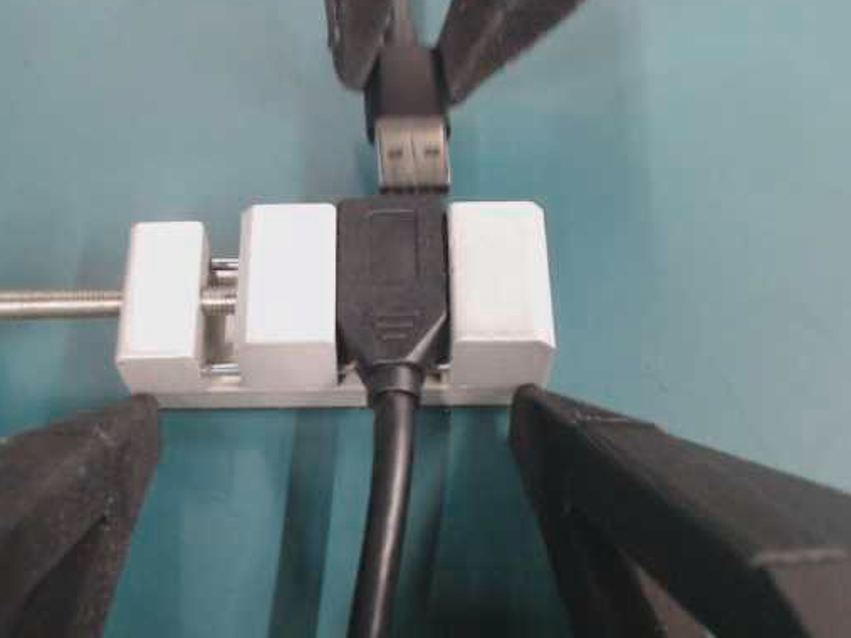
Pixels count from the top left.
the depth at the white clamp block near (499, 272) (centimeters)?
Its depth is about 15.7 centimeters.
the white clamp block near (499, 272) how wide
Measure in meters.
0.014 meters or so.
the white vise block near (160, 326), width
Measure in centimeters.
It's about 1.2 centimeters across.
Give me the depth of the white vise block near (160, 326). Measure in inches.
Maybe 6.4 inches.
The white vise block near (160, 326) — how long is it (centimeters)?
2.7 centimeters or so.
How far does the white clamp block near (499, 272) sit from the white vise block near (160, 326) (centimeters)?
Just about 5.1 centimeters.
